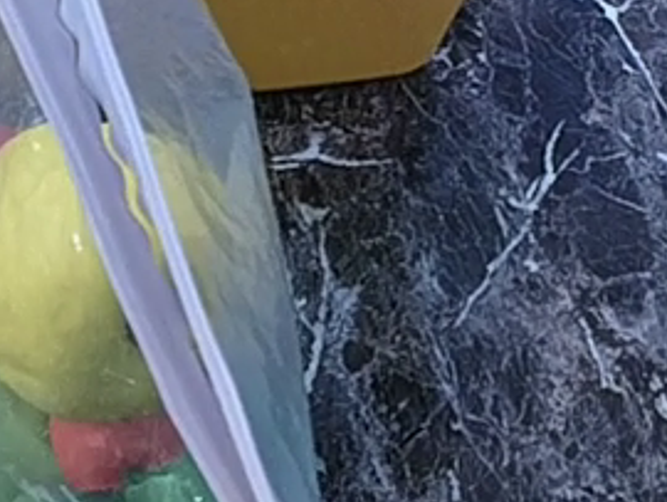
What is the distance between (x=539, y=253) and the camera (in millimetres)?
470

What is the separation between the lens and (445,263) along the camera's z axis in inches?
17.99

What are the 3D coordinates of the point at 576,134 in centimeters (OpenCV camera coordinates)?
(15.5, -7.3, 52.2)

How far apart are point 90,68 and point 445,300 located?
1.142 feet

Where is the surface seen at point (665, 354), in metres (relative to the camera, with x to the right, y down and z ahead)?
(0.186, 0.060, 0.450)

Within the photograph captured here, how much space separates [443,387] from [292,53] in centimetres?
19.6

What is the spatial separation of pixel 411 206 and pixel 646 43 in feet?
0.825

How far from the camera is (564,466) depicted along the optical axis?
0.408m

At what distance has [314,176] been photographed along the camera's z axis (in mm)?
471

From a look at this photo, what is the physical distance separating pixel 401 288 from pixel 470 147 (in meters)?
0.109

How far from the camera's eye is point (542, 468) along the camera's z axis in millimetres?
405

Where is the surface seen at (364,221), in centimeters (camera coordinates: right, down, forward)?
(1.7, -1.6, 46.2)

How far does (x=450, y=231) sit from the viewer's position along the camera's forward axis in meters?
0.468

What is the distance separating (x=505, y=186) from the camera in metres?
0.490

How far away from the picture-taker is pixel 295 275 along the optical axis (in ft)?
1.432

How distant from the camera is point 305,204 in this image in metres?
0.460
